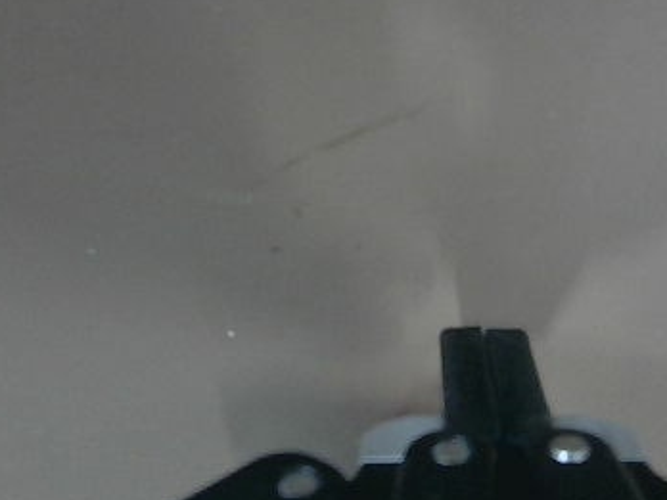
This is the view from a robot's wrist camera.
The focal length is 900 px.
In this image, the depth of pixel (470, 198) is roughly 15 centimeters.
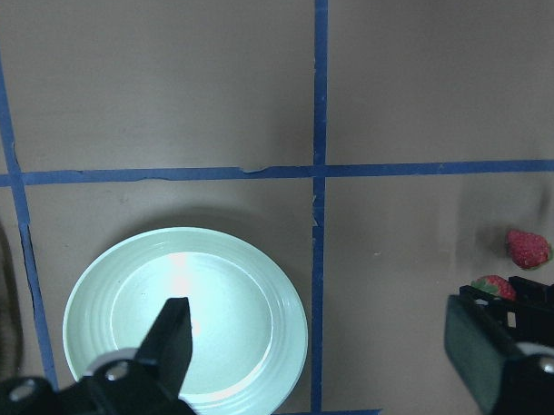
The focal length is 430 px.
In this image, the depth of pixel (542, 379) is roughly 9 centimeters.
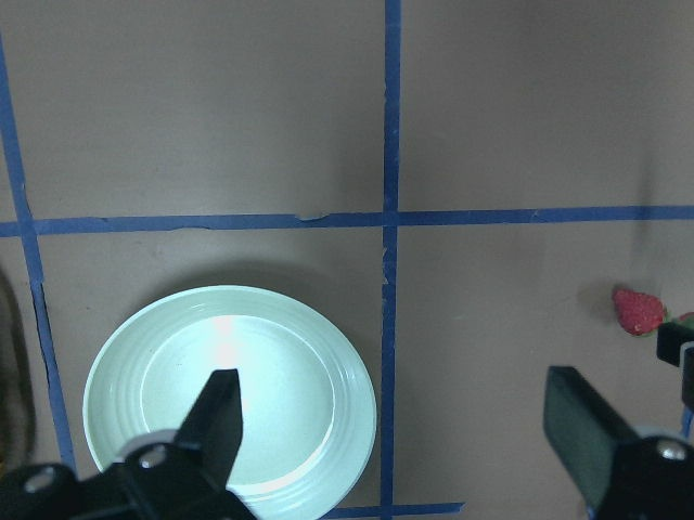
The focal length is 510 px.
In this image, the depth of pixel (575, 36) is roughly 32 centimeters.
